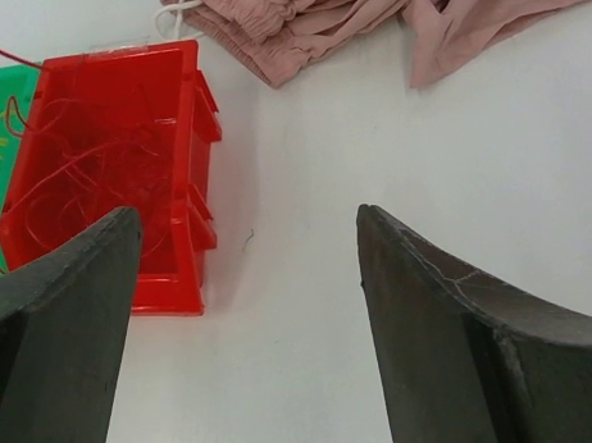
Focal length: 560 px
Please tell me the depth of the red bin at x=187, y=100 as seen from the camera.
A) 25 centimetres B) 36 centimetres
B
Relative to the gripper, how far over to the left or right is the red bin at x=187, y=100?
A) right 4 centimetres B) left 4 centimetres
B
